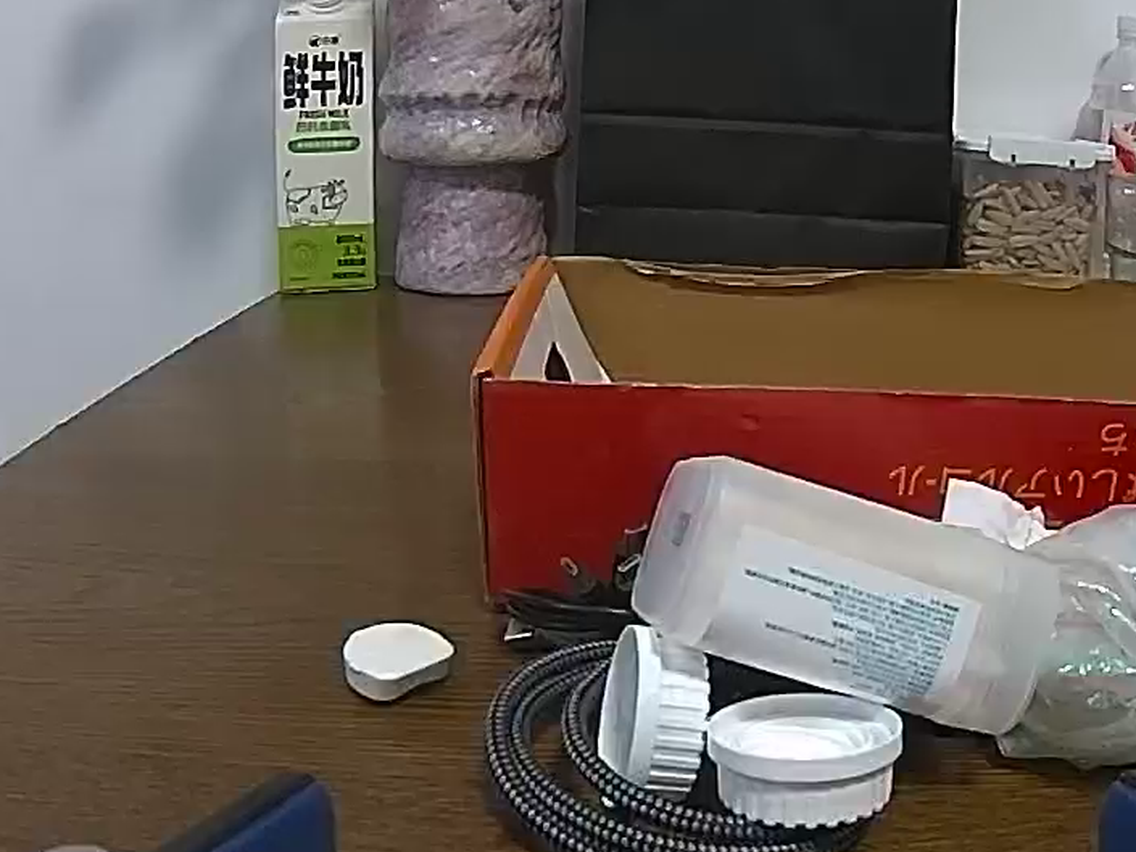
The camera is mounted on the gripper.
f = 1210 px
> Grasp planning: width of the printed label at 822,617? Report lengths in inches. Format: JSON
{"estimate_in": 1.1}
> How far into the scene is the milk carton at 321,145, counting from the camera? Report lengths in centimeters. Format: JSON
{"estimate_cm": 80.8}
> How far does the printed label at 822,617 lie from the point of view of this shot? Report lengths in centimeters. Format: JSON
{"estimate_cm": 24.9}
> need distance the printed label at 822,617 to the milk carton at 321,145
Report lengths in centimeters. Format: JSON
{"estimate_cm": 69.3}
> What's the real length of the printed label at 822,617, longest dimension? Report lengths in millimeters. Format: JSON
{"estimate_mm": 55}
